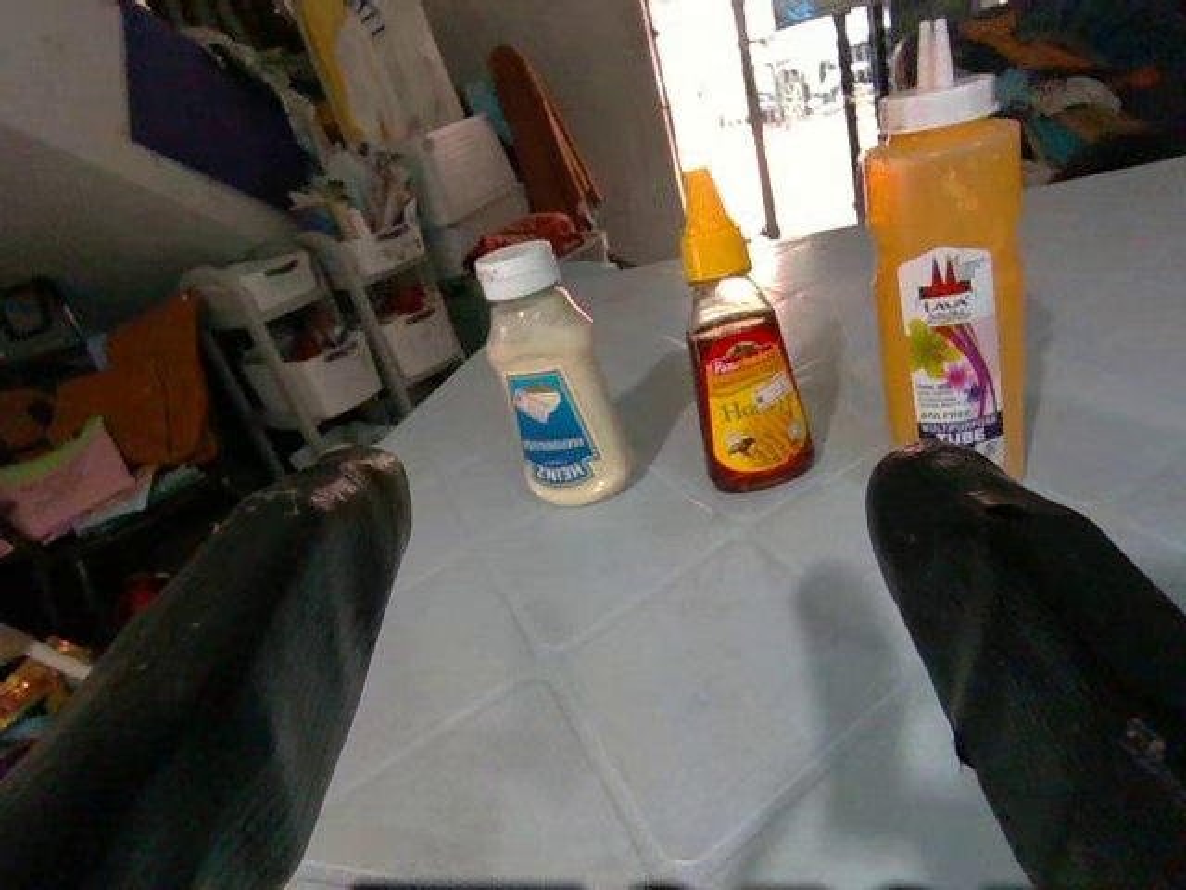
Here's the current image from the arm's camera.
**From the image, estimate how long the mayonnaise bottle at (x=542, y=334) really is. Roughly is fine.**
14 cm.

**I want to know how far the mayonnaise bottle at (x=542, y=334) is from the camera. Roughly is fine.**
39 cm.

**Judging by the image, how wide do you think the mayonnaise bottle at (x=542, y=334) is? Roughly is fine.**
5 cm.

